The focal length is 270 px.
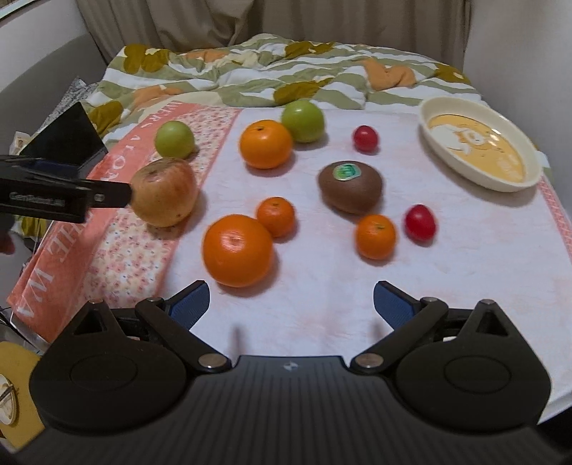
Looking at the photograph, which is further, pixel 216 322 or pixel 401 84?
pixel 401 84

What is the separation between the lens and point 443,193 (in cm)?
26.2

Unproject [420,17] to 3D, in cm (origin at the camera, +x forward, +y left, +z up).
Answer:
(97.7, -68.8, 108.7)

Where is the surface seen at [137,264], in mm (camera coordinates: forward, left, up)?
(236, 154, -42)

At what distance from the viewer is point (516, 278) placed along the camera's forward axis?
192 mm

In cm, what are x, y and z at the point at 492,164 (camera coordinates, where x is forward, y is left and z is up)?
(28.0, -27.1, 7.8)

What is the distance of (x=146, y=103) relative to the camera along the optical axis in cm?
76.6

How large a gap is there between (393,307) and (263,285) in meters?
0.127

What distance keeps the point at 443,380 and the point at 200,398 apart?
0.052m

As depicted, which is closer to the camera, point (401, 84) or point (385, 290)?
point (385, 290)

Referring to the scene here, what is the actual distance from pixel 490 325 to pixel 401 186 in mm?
222

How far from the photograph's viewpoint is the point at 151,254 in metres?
0.242

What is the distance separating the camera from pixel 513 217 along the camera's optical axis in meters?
0.234

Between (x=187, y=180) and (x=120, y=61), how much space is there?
3.660ft

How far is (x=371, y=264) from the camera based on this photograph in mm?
221

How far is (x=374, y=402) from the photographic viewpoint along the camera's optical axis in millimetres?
43

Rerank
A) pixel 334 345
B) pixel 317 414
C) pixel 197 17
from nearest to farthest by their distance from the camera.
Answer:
pixel 317 414 < pixel 334 345 < pixel 197 17

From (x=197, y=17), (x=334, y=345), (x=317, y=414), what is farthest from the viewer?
(x=197, y=17)

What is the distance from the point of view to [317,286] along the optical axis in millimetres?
213

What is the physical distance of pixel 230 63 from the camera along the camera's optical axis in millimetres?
904

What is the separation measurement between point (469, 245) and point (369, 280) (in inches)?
4.51

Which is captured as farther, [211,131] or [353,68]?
[353,68]

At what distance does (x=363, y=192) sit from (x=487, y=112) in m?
0.312
